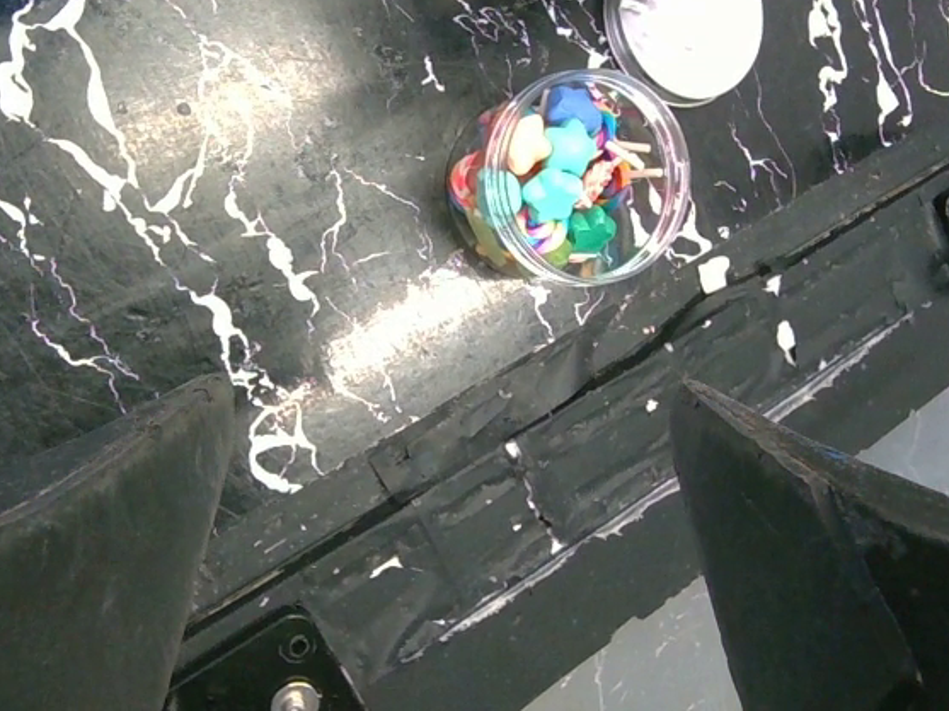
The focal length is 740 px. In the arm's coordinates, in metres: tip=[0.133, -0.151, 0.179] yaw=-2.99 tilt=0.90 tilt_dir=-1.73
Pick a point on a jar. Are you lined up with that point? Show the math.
Jar: at (581, 246)
Going straight down, the gripper lands at: (310, 338)
Offset right in the image ≈ 0.110 m
Offset up in the image ≈ 0.039 m
Image right, in the arm's axes = (cos(yaw), sin(yaw)) = (cos(-2.99), sin(-2.99)) = (-0.989, -0.151)
Image up, in the arm's axes = (-sin(yaw), cos(yaw)) = (0.151, -0.989)
Move = offset right * image right + offset up * image up = 0.110 * (-0.989, -0.151) + 0.039 * (0.151, -0.989) = (-0.103, -0.055) m
Target = tip + move = (0.133, -0.151) + (-0.103, -0.055) = (0.030, -0.206) m
Distance to move = sqrt((-0.103)^2 + (-0.055)^2) = 0.117 m
Lined up (within 0.02 m)? 0.117 >= 0.02, so no
